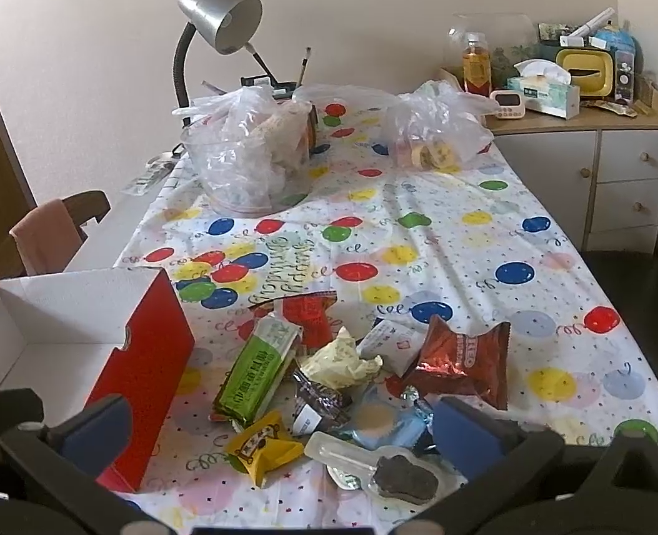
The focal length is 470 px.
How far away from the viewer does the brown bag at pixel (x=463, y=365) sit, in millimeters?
Looks like 363 millimeters.
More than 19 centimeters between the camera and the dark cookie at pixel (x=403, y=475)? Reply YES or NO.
YES
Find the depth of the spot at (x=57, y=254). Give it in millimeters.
Looks like 869 millimeters.
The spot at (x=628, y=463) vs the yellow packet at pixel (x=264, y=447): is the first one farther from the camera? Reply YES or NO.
NO
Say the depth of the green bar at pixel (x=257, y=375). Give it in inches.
Estimated at 15.8 inches.
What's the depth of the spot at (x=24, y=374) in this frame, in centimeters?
Somewhere near 47.6 centimeters.
